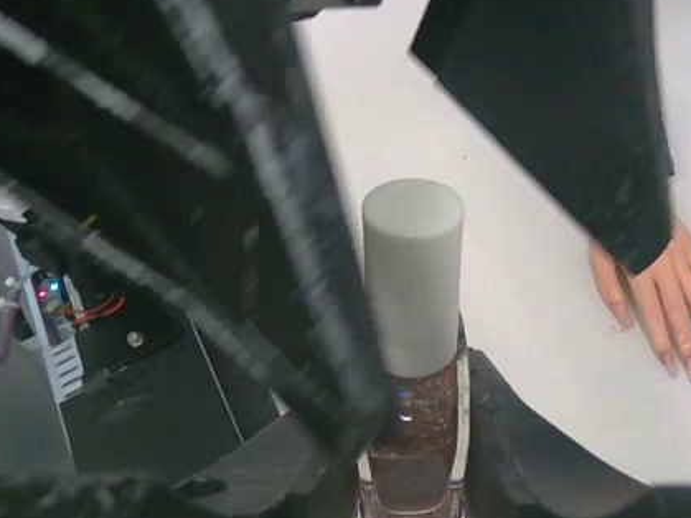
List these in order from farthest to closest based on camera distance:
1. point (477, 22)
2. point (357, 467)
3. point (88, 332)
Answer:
1. point (88, 332)
2. point (477, 22)
3. point (357, 467)

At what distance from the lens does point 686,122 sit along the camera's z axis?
2.028 ft

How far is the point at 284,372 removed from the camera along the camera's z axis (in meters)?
0.075

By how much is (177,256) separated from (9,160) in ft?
0.088

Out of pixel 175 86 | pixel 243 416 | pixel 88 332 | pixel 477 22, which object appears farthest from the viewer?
pixel 88 332

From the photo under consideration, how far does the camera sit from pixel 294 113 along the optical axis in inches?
2.50

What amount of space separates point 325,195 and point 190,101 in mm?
21

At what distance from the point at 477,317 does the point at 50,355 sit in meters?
0.384

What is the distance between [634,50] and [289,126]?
0.267ft

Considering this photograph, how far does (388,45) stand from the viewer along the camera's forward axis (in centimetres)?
74.8

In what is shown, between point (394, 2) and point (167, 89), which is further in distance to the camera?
point (394, 2)

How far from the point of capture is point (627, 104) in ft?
0.389

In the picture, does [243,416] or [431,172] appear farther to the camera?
[431,172]

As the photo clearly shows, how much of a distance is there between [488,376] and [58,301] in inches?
23.47

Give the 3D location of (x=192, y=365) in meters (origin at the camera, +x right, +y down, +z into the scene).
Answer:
(-0.132, 0.093, 0.575)

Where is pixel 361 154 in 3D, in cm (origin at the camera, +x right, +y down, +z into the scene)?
(1.8, -10.7, 66.9)

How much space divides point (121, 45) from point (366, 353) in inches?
1.83

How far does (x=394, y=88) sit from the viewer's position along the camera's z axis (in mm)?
710

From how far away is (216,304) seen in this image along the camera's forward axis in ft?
0.264

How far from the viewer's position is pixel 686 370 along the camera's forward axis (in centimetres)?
48.7

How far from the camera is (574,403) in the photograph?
49.6cm

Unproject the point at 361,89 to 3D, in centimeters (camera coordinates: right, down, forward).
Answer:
(2.0, -18.5, 71.7)

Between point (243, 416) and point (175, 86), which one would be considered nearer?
point (175, 86)
